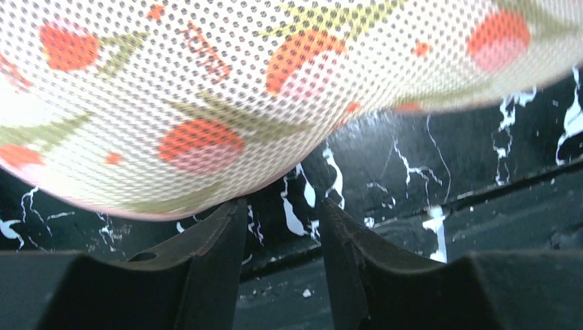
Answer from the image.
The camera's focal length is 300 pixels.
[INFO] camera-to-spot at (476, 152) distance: 178 mm.
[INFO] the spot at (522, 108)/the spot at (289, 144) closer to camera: The spot at (289, 144).
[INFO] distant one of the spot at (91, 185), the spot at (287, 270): The spot at (287, 270).
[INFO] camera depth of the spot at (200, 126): 105 mm.
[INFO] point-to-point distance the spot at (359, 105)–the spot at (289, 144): 31 mm.
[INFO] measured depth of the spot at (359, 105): 116 mm.
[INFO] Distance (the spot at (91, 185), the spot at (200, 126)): 49 mm.
